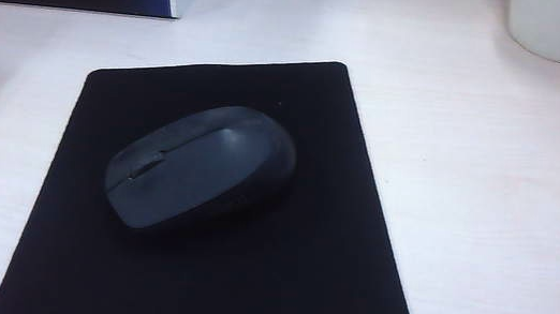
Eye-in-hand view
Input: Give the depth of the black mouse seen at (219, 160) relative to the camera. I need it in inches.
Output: 9.3
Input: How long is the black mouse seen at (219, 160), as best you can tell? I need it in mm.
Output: 98
